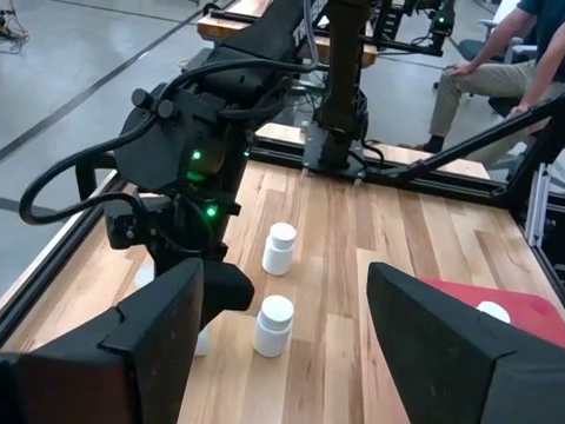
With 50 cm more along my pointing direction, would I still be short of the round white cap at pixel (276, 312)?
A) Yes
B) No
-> B)
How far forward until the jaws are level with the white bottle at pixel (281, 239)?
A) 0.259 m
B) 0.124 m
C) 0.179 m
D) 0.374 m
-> D)
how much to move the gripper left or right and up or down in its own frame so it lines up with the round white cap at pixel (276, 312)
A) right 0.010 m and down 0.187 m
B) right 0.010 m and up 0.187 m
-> A)
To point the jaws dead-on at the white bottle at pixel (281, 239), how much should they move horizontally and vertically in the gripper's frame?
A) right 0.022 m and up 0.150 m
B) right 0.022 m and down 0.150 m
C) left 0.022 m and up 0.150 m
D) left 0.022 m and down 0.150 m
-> B)
